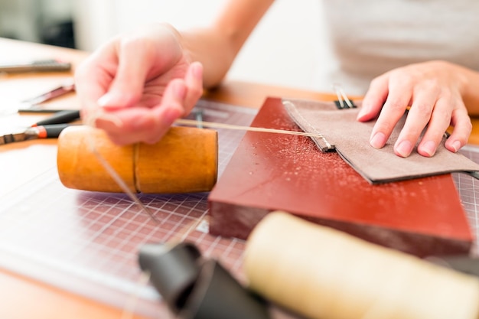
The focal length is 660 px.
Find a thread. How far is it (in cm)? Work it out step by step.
Location: (243, 128)
Edges: (174, 122), (321, 135)
Apparent span = √((321 − 174)² + (135 − 122)²) = 148 px
Physical span ≈ 12.0 cm
Depth = focal length × physical span ÷ apparent span = 660 × 12.0 ÷ 148 = 53.5 cm
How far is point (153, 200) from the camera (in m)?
0.513
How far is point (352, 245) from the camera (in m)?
0.404
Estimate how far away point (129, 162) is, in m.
0.497
